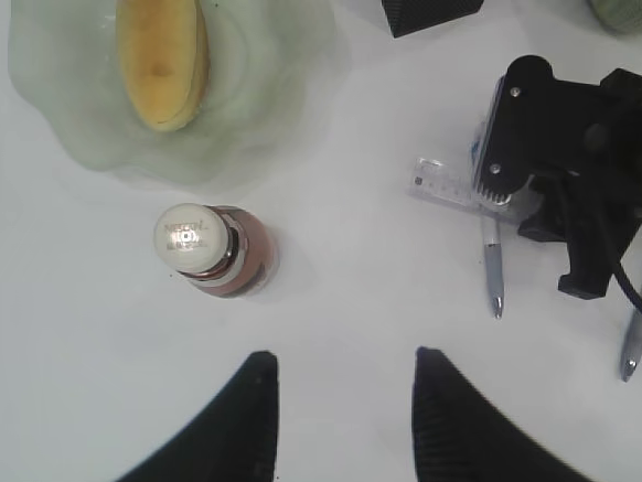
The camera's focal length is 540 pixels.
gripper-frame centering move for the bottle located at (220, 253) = Left by 5.7 centimeters, down by 2.2 centimeters.
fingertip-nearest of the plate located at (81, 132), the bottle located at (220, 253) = The bottle.
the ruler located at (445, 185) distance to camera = 41.8 centimeters.
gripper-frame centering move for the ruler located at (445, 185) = Right by 8.1 centimeters, down by 3.4 centimeters.
